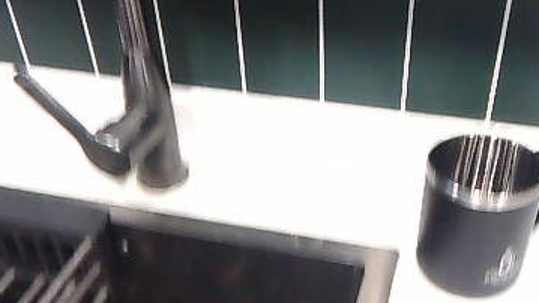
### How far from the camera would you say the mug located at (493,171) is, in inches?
Somewhere near 20.6in.

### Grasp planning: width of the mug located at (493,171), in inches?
About 3.1in, judging by the image.

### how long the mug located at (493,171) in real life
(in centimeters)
Probably 12.3cm.

